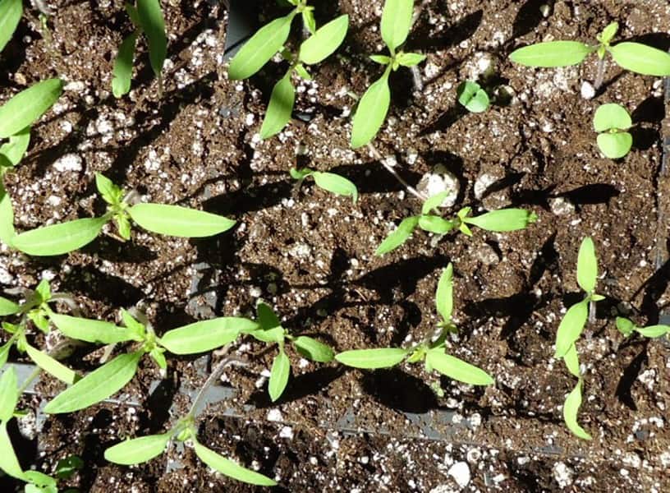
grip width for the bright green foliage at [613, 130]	9 mm
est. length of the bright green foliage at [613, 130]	14 mm
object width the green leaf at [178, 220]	7 mm
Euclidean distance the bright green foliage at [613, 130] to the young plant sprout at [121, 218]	126 mm
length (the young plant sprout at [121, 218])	49 mm
